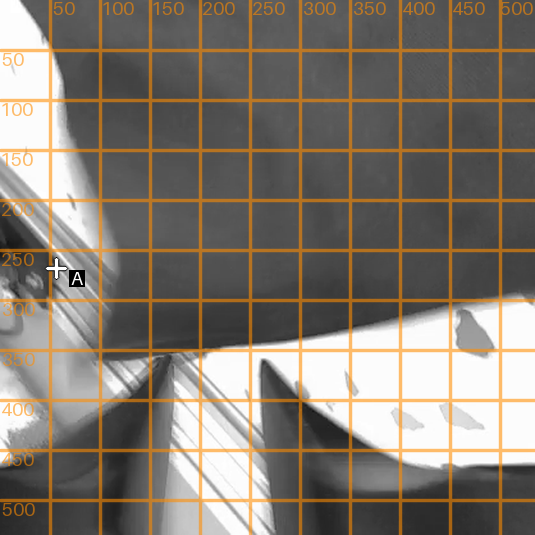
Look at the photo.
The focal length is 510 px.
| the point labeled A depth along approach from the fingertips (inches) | 10 |
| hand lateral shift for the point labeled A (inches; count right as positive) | -6 |
